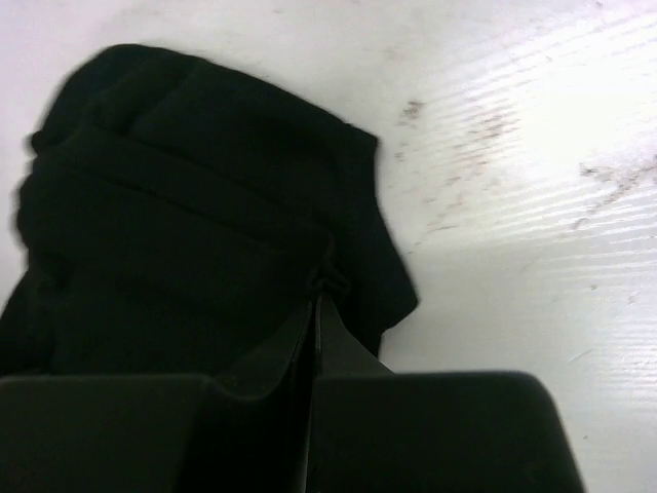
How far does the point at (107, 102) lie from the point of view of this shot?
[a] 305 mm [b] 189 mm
b
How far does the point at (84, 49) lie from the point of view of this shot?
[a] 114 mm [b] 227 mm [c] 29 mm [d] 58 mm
b
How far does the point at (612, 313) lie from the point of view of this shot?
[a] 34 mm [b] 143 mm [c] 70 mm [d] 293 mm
b
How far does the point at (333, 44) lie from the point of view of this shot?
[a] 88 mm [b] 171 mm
b
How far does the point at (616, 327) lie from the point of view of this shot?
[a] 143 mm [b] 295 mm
a
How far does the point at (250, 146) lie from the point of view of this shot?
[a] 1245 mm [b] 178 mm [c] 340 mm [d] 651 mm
b
